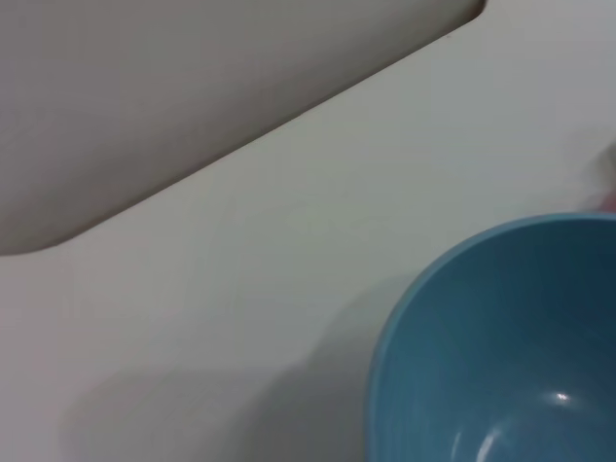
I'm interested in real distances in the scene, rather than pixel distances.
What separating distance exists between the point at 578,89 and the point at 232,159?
21.0 centimetres

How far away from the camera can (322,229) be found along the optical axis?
284 millimetres

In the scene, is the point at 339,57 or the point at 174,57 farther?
the point at 339,57

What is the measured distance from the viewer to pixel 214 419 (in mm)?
225

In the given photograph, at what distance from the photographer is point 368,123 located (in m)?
0.33

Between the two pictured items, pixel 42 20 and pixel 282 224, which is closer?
pixel 42 20

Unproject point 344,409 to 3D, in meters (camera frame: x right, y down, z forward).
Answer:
(0.014, 0.069, 0.230)

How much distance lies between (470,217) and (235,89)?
14.1 centimetres

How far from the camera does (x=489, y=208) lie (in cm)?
29.6

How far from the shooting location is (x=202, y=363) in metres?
0.24

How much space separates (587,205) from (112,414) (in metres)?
0.24

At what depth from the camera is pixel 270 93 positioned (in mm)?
342

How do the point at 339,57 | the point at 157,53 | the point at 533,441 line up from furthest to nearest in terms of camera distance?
1. the point at 339,57
2. the point at 157,53
3. the point at 533,441

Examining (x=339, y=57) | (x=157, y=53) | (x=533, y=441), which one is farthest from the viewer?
(x=339, y=57)

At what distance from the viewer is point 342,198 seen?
0.30 meters

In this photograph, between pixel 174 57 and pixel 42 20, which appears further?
pixel 174 57

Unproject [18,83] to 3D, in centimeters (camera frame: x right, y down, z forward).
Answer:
(-11.4, -5.9, 23.5)

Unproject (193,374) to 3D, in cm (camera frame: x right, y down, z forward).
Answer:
(-4.6, 5.7, 23.5)

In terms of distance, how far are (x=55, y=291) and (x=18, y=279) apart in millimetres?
18

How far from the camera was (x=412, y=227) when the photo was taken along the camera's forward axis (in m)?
0.29

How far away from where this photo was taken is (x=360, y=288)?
0.26 m

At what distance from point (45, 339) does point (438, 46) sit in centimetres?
28.2

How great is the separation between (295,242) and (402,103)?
11.8cm
